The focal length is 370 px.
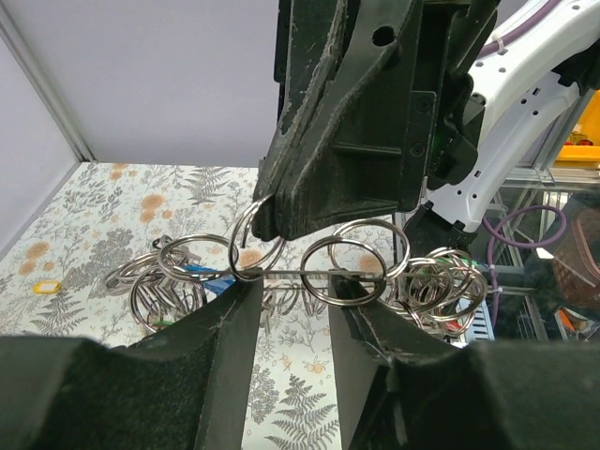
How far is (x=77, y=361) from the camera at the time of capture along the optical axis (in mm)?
35

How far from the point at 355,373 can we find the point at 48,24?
34.02 inches

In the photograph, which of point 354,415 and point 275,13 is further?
point 275,13

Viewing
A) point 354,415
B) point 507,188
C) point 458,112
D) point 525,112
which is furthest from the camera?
point 507,188

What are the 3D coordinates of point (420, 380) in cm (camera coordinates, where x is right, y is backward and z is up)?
(1.5, -4.5, -1.9)

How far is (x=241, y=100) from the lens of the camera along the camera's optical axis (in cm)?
74.1

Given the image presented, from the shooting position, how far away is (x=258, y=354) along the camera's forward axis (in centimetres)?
51.4

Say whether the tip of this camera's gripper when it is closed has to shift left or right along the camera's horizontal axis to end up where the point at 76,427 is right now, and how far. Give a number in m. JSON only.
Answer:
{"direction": "left", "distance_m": 0.018}

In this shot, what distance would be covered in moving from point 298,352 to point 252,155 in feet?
1.602

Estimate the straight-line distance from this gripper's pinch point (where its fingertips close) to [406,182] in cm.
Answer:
6.1

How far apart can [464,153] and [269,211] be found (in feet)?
0.730

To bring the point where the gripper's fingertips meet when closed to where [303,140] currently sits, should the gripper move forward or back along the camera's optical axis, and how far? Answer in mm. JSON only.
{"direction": "back", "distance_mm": 49}

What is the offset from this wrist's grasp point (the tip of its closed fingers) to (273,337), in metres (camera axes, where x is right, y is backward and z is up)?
(-0.038, -0.381, -0.139)

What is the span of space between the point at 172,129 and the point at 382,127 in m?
0.762

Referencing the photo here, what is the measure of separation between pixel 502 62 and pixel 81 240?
0.714 m

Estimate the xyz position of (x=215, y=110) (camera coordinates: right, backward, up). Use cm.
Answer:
(-18.3, -76.2, 25.1)

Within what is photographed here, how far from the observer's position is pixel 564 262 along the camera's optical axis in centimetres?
67.6

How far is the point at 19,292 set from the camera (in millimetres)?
607

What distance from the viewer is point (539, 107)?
1.310ft

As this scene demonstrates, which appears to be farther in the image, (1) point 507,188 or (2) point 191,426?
(1) point 507,188

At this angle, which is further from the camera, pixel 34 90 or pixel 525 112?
pixel 34 90

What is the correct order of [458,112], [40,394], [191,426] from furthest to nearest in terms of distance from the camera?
[458,112] → [191,426] → [40,394]

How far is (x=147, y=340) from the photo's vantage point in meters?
0.075

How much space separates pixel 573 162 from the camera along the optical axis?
2.416 ft

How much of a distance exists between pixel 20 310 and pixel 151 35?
527mm

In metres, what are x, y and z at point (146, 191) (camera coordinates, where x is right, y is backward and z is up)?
(-0.326, -0.762, 0.080)

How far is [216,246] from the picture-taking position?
65.3 cm
